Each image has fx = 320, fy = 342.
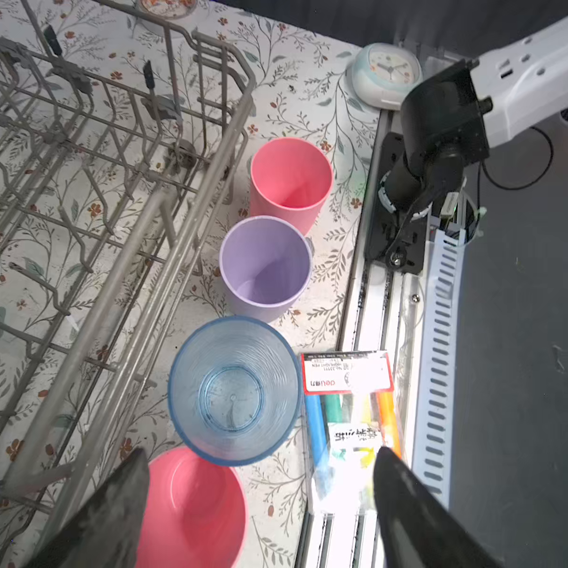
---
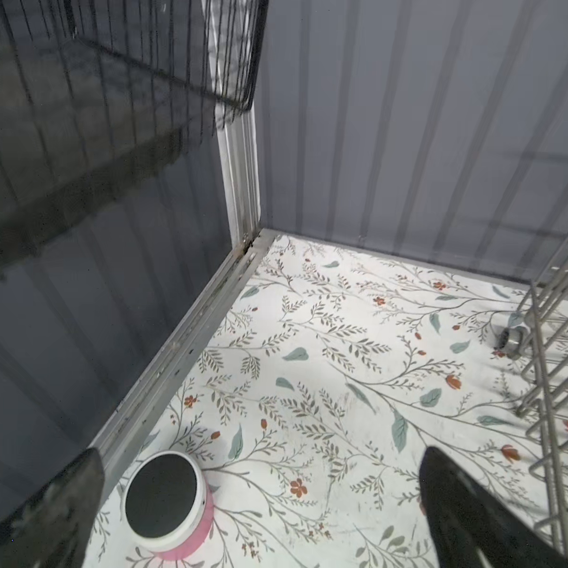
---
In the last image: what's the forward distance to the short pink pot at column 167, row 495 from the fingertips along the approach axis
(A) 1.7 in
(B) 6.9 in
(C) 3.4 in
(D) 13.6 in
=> C
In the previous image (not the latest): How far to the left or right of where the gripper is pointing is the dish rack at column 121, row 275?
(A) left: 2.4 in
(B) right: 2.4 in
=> A
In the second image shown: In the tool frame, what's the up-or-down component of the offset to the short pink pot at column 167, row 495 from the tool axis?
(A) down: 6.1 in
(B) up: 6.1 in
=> A
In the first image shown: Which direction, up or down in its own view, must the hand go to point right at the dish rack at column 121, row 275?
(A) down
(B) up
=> B
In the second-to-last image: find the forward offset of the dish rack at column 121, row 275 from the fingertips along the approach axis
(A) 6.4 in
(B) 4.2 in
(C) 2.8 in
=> C
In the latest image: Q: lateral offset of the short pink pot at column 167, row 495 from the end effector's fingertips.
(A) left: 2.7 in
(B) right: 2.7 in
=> A
